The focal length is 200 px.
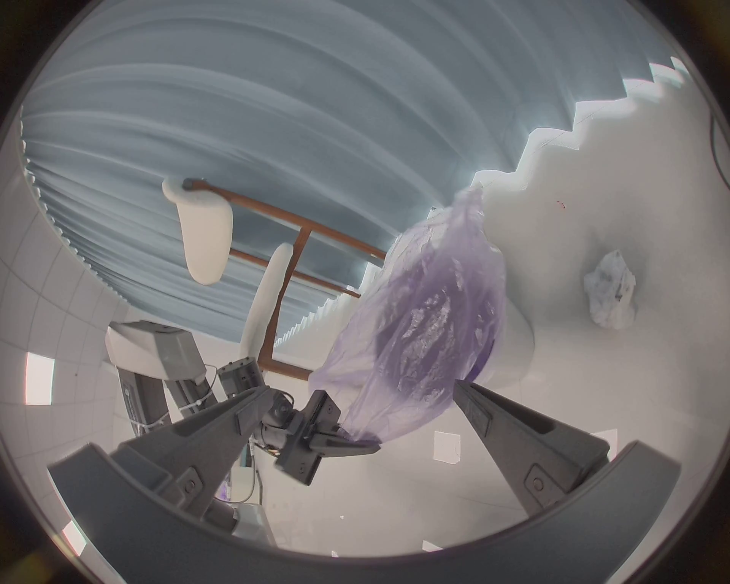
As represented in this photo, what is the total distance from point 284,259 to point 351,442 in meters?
0.406

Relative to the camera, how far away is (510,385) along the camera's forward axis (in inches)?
12.27

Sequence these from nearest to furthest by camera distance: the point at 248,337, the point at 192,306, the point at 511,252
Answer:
the point at 248,337, the point at 511,252, the point at 192,306

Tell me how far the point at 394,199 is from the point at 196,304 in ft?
6.733

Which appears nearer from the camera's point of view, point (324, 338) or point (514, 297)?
point (514, 297)

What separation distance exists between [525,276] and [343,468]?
0.797 metres

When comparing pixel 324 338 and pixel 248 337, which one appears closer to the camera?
pixel 248 337

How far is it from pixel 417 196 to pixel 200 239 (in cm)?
76.6

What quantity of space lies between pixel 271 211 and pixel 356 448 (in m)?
0.561

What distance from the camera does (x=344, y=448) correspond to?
0.188m

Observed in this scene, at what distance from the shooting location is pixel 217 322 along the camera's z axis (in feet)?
6.548

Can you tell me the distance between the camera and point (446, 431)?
1.132 feet

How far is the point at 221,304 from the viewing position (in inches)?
57.76

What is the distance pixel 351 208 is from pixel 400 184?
178mm

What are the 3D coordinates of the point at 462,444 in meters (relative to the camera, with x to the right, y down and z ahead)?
(0.193, 0.305, 0.304)

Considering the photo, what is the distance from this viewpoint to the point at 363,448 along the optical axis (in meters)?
0.188

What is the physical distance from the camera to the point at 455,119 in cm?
35.2

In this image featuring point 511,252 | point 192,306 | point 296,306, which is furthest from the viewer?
point 192,306

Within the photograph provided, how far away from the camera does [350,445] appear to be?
19.1cm

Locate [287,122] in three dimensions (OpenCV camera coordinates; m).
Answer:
(-0.209, -0.455, 0.412)

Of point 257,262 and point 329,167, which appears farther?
point 257,262

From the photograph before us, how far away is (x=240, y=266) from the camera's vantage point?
2.972ft

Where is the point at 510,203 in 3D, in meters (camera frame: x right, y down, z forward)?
(0.394, -0.233, 0.432)
